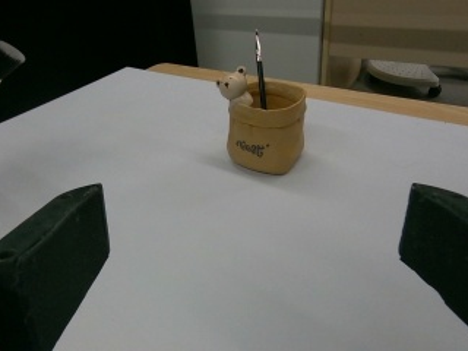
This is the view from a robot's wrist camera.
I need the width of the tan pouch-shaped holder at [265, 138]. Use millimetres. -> 72 millimetres wide.
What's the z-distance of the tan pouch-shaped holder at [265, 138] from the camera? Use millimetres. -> 310 millimetres or so.
